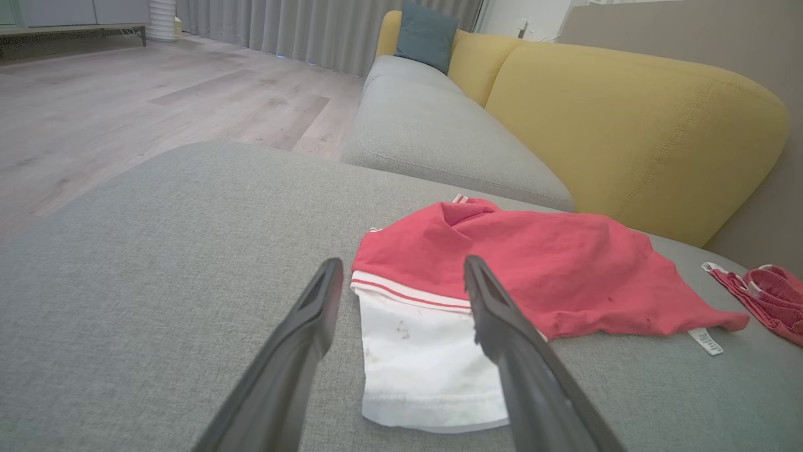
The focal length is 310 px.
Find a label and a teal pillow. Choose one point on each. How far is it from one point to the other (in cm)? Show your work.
Label: pixel (698, 333), depth ≈ 30.4 cm
Teal pillow: pixel (428, 30), depth ≈ 240.7 cm
Gap in the image plane ≈ 177.3 cm
Depth gap = 240.7 - 30.4 = 210.3 cm
Distance = sqrt(gap in the image plane^2 + depth gap^2) = sqrt(177.3^2 + 210.3^2) = 275.1 cm
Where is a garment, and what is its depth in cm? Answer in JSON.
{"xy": [584, 275], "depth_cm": 28.1}
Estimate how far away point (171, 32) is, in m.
2.506
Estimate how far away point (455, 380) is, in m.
0.192
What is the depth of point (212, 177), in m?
0.342
